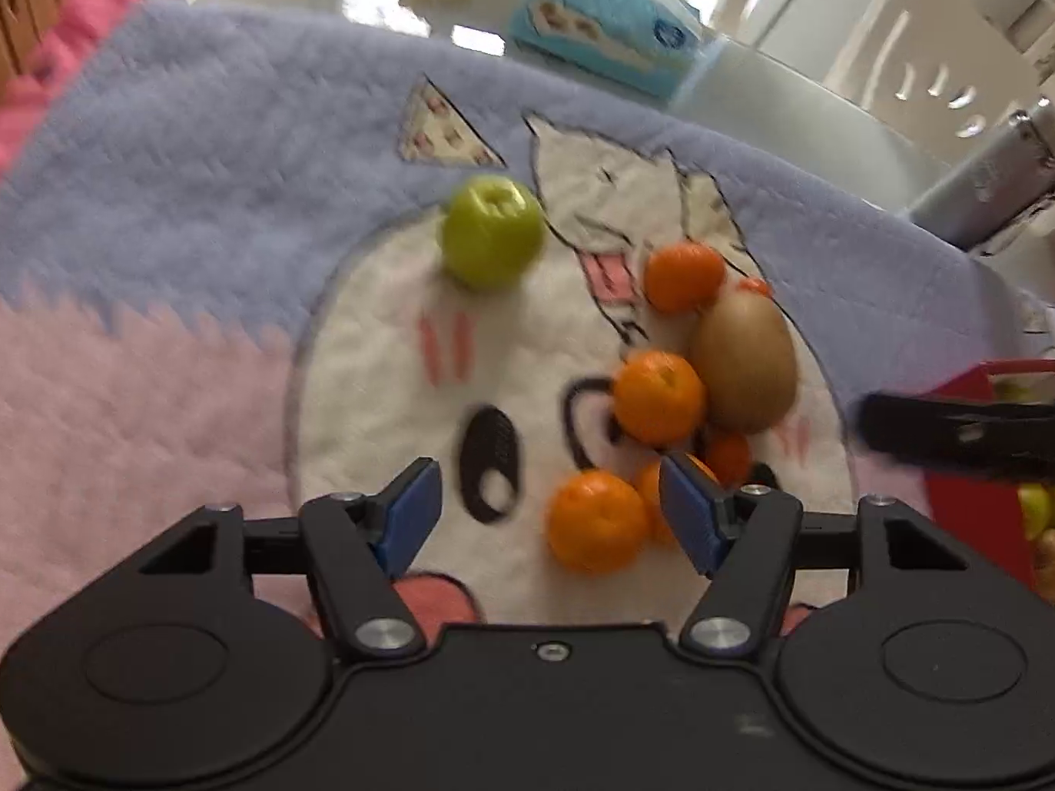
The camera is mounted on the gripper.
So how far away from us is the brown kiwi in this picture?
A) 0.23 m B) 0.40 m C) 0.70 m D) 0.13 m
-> A
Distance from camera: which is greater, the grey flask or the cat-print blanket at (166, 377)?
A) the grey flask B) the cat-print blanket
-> A
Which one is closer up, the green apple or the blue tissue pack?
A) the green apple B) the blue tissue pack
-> A
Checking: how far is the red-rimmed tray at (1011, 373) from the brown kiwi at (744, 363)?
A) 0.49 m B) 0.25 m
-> B
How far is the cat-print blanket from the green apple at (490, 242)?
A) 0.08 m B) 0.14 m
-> B
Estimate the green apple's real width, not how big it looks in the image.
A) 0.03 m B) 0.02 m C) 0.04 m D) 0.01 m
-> C
